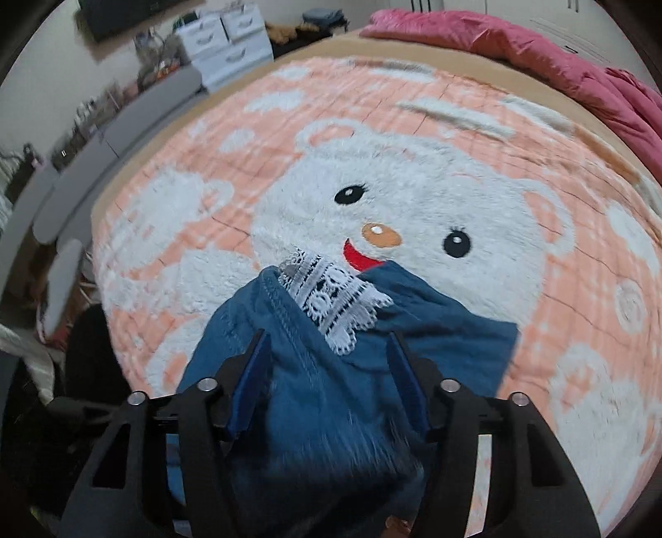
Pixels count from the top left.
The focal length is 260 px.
**is the pants at pixel (314,397) closer than 20 centimeters to the camera
True or false?**
true

**Is the spot at pixel (452,219) further back in the scene than the spot at pixel (277,227)? True or false?**
false

**what is the distance from camera to the spot at pixel (288,384) minus the distance to the spot at pixel (409,365)**
roughly 4.0 centimeters

**Report the point-to-point distance between the spot at pixel (409,365) and the pants at pixel (314,397).**
roughly 6.2 centimeters

**What's the depth to the spot at pixel (329,191)?**
roughly 25.2 centimeters

**Range to the spot at pixel (318,444)?**
roughly 10.8 centimeters

**What's the depth to the spot at pixel (487,117)?**
roughly 27.1 centimeters

